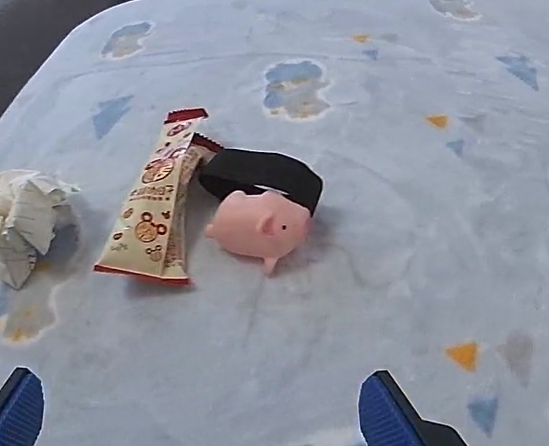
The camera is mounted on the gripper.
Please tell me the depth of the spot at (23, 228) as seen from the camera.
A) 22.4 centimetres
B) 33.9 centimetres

A

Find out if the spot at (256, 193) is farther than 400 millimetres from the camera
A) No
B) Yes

A

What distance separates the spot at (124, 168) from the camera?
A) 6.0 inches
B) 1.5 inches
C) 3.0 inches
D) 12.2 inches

D

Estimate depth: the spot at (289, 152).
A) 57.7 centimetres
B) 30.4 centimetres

B

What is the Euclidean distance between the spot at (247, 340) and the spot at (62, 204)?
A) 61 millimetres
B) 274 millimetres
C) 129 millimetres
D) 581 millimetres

C

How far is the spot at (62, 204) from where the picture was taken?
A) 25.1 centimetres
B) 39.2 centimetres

A

